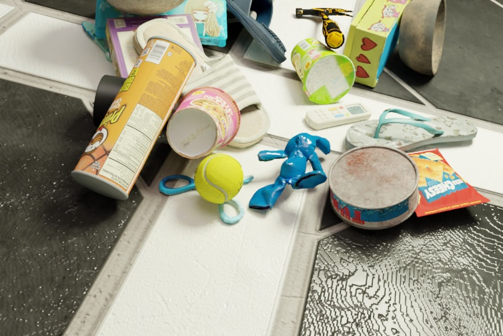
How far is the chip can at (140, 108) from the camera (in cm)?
82.2
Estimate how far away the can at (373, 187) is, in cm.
88.3
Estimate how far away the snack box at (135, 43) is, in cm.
101.7
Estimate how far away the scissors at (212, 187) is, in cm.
85.4
